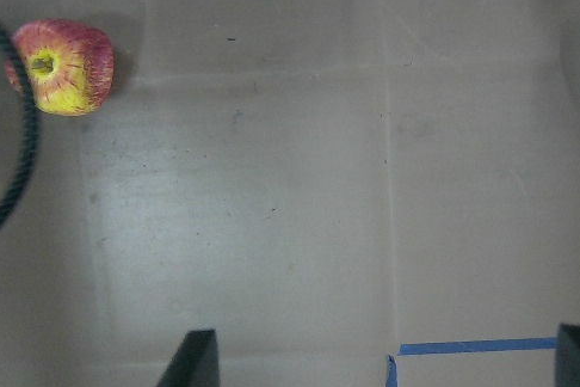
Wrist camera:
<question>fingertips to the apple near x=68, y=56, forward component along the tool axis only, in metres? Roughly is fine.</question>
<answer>0.23 m ahead.</answer>
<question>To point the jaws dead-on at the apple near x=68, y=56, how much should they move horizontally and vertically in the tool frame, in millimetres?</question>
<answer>Go 202 mm to the left and 94 mm up.</answer>
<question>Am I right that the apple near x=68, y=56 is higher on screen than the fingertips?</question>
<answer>Yes.</answer>
